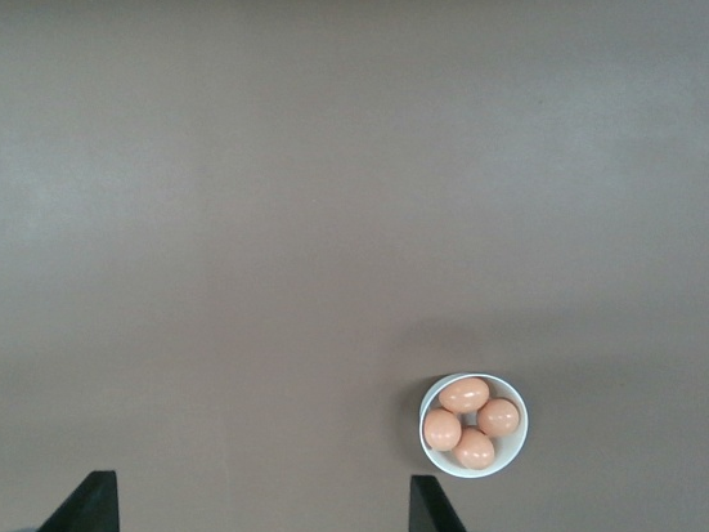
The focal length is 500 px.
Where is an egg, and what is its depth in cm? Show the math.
Pixel: (441, 424)
Endpoints: (442, 408), (442, 450)
Apparent size = 450 − 408 = 42 px
True size ≈ 4.3 cm
Distance = focal length × true size ÷ apparent size = 500 × 4.3 ÷ 42 = 51.2 cm
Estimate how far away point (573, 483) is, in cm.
59.1
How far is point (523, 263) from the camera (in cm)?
55.4
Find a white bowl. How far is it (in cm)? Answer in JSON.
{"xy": [507, 446], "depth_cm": 54.6}
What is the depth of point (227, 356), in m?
0.565
